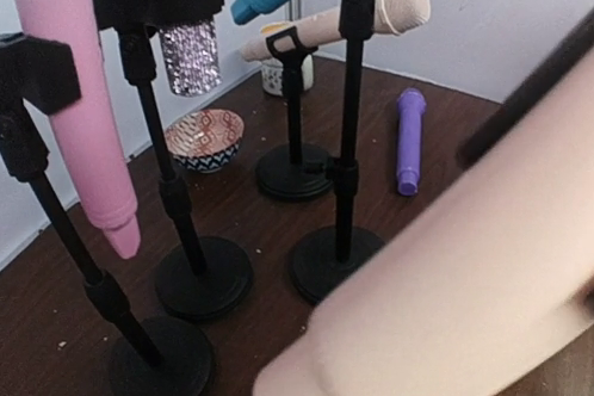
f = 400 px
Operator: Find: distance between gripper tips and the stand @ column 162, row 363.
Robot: 11.8 in
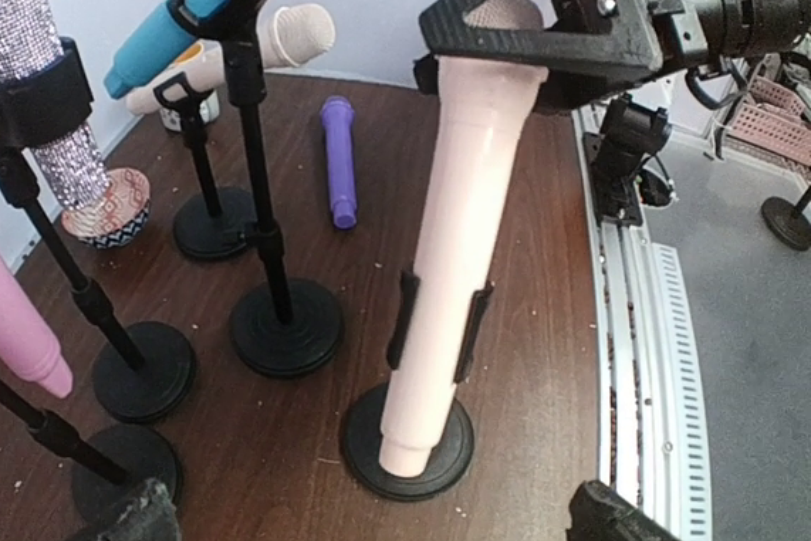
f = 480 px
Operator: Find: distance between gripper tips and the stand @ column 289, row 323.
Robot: 14.4 in
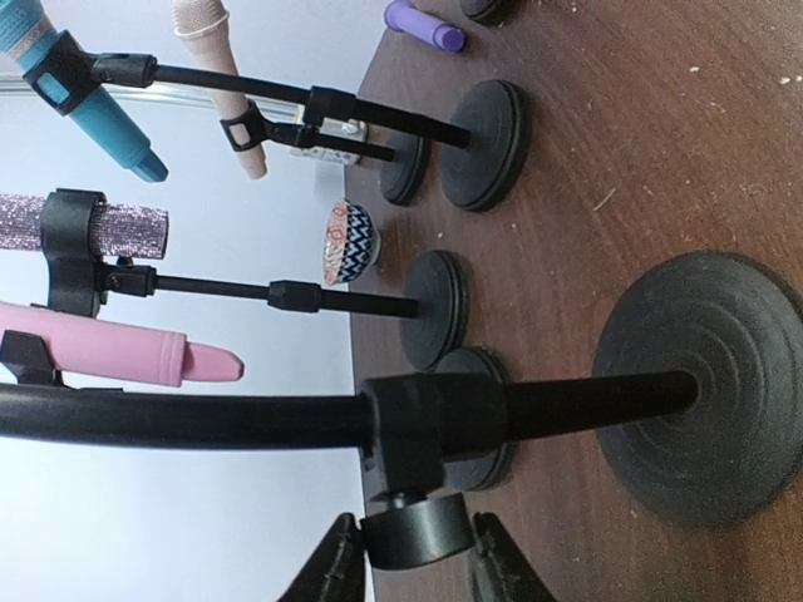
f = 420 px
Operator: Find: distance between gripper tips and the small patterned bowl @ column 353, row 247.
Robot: 16.9 in
